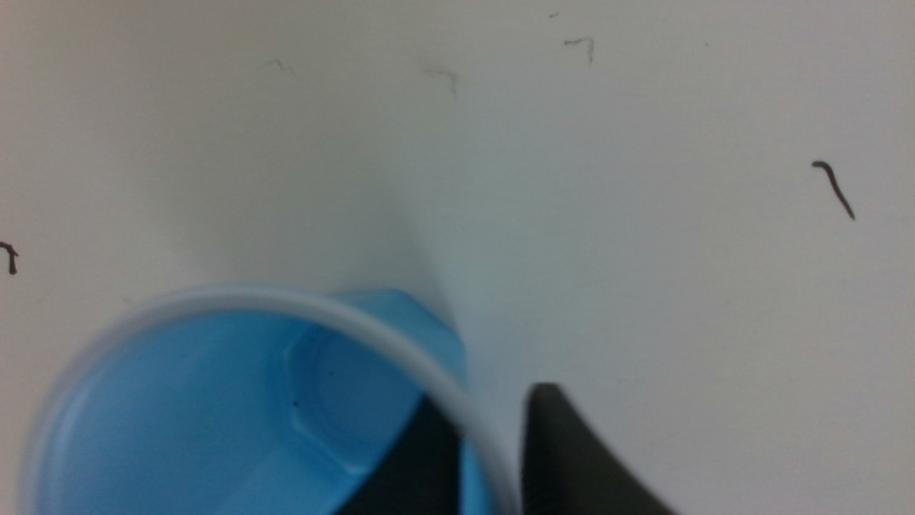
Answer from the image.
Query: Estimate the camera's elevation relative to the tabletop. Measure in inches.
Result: 6.9
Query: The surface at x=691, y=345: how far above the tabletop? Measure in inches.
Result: 0.0
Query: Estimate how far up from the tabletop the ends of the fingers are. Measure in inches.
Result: 2.4
